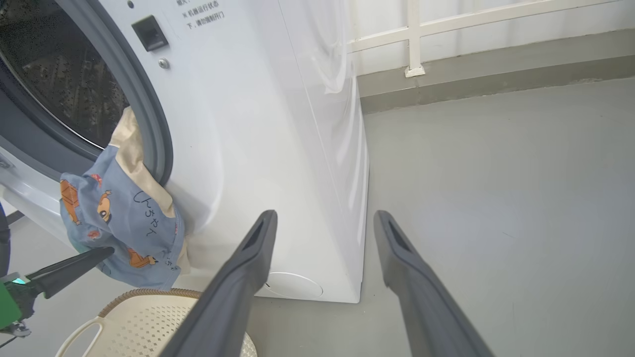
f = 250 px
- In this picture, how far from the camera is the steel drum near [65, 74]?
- 0.445 m
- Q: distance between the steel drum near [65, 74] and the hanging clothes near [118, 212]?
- 0.410 m
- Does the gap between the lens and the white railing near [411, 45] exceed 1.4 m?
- no
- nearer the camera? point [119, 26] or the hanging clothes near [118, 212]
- point [119, 26]
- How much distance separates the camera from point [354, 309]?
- 0.423 m
